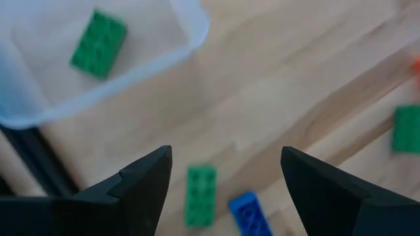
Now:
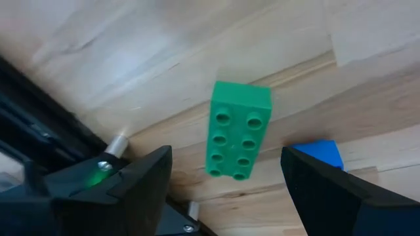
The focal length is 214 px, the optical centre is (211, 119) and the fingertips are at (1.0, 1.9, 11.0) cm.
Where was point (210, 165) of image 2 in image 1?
[189, 215]
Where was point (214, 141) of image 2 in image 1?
[192, 194]
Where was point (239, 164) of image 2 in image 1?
[205, 210]
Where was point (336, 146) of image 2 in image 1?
[256, 197]
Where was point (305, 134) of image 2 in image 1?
[237, 191]
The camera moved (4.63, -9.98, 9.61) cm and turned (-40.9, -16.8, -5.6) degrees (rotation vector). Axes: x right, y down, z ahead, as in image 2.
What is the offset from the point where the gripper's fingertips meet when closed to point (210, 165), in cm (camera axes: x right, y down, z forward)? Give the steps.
Same point in image 1: (189, 215)
Lens distortion: small
Corrected for the turn = (189, 215) rotated by (40.9, 16.8, 5.6) degrees = (253, 55)
Disparity in y = 55 - 165 = -110 px
Pixels from centre = 55 - 119 = -64 px
Depth = (focal length · move down - pixels from centre · move ahead) / disparity = (214 · (-9.98) - (-64) · 9.61) / (-110) = (-2135.72 - (-615.04)) / (-110) = -1520.68 / (-110) = 13.8 cm
Right of the camera = (x - centre x) · depth / focal length = (210 - 211) · 13.8 / 214 = -0.1 cm
Down from the camera = (y - centre y) · depth / focal length = (165 - 119) · 13.8 / 214 = 3.0 cm
From the fingertips = (right, down, depth) - fingertips = (-0.1, 3.0, 13.8) - (1.0, 1.9, 11.0) = (-1.1, 1.1, 2.8) cm
If I closed now, would that point be between the fingertips? no
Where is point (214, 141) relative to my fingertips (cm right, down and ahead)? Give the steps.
Same point in image 1: (192, 194)
Lens distortion: small
Corrected for the turn = (192, 194) rotated by (40.9, 16.8, 5.6) degrees = (259, 34)
Disparity in y = 34 - 141 = -107 px
Pixels from centre = 34 - 119 = -85 px
Depth = (focal length · move down - pixels from centre · move ahead) / disparity = (214 · (-9.98) - (-85) · 9.61) / (-107) = (-2135.72 - (-816.85)) / (-107) = -1318.87 / (-107) = 12.3 cm
Right of the camera = (x - centre x) · depth / focal length = (214 - 211) · 12.3 / 214 = 0.2 cm
Down from the camera = (y - centre y) · depth / focal length = (141 - 119) · 12.3 / 214 = 1.3 cm
From the fingertips = (right, down, depth) - fingertips = (0.2, 1.3, 12.3) - (1.0, 1.9, 11.0) = (-0.8, -0.6, 1.3) cm
If I closed now, would that point be between the fingertips? maybe
